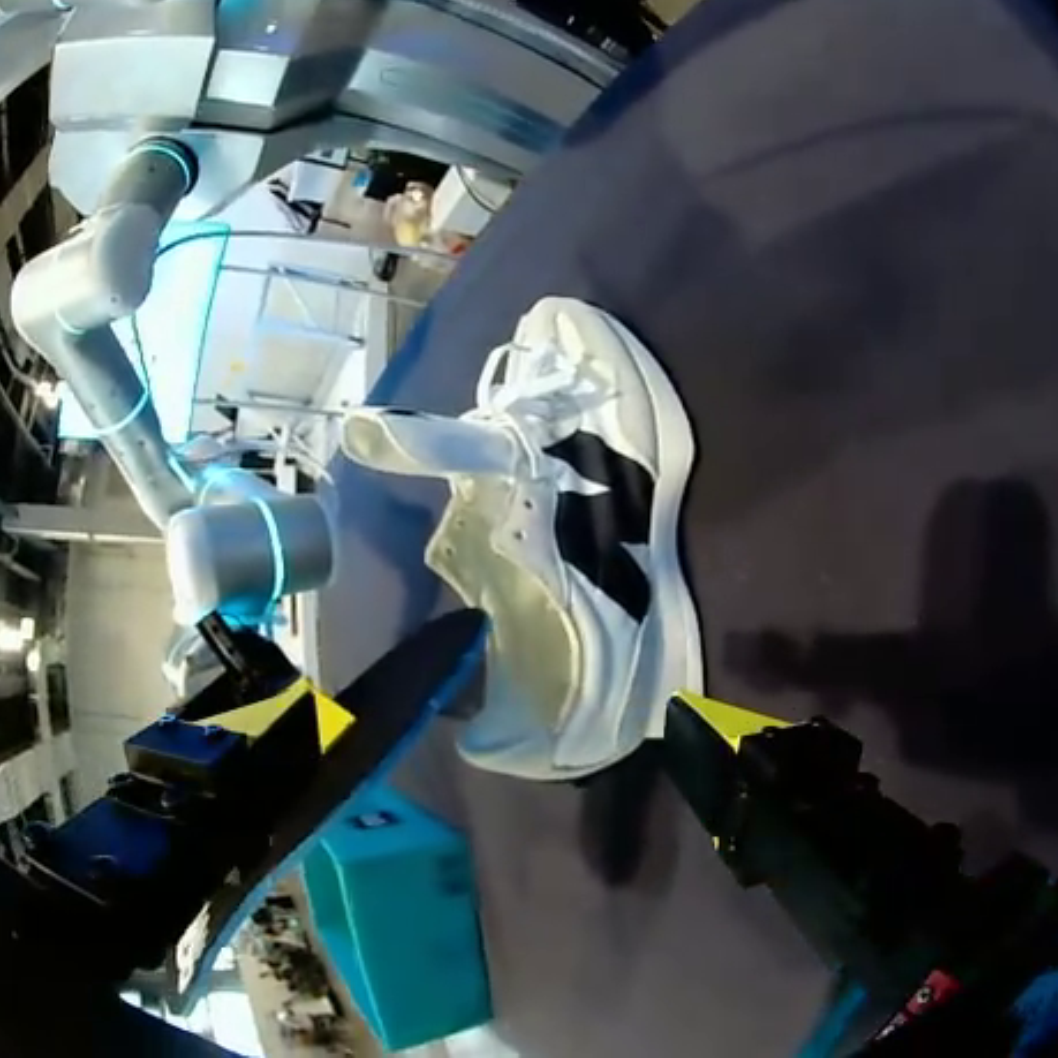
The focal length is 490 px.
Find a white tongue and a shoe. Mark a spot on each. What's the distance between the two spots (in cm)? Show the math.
White tongue: pixel (422, 446), depth ~ 19.8 cm
Shoe: pixel (568, 469), depth ~ 23.7 cm
Offset in the image plane ~ 6.6 cm
Depth offset = 23.7 - 19.8 = 3.9 cm
Distance = sqrt(offset in the image plane**2 + depth offset**2) = sqrt(6.6**2 + 3.9**2) = 7.7 cm
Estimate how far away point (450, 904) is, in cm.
38.9
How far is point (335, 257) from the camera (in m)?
2.972
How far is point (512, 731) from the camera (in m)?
0.204
